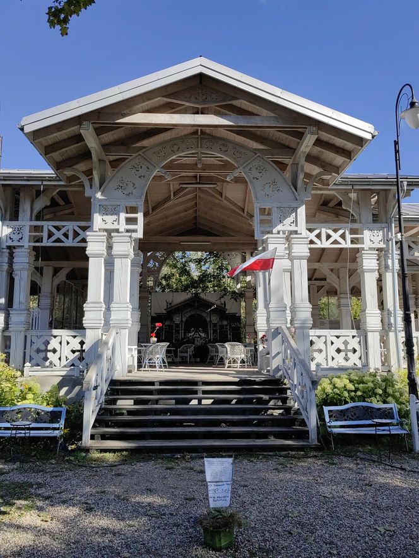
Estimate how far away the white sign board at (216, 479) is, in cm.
363.9
